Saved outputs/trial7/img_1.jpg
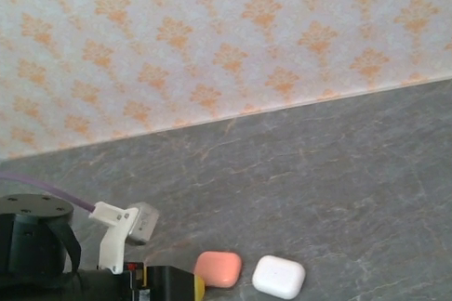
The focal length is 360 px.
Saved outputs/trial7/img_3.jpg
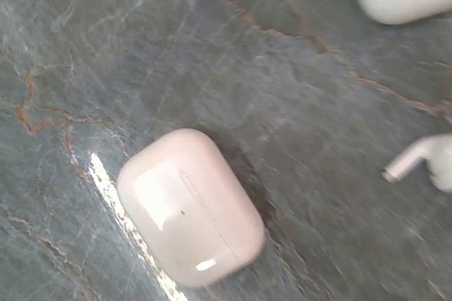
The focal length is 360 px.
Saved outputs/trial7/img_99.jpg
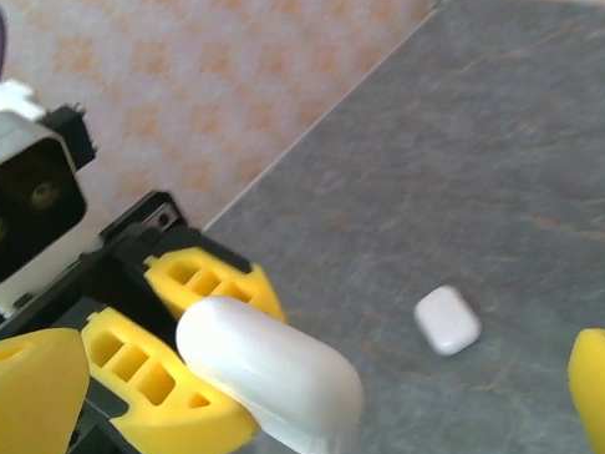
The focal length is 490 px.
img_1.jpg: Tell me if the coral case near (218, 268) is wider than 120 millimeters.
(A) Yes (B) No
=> B
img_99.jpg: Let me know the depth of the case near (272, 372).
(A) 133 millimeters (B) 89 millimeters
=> A
